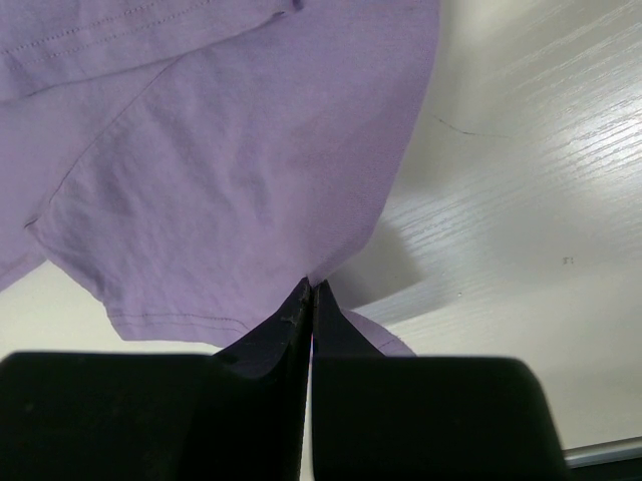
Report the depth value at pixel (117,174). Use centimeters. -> 19cm
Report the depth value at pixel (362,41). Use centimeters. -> 14cm
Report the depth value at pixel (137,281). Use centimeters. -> 22cm
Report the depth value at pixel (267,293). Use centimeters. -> 21cm
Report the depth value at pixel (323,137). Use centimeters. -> 16cm
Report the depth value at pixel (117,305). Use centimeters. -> 23cm
